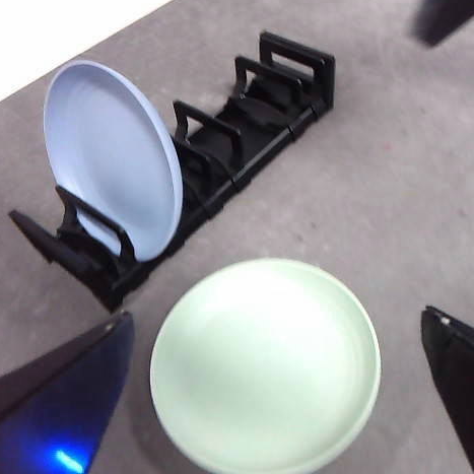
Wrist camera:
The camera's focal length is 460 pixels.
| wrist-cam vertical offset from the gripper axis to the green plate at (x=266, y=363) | 19 cm down |
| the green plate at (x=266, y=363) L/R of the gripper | left |
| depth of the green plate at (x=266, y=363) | 42 cm |
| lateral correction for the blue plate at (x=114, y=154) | left |
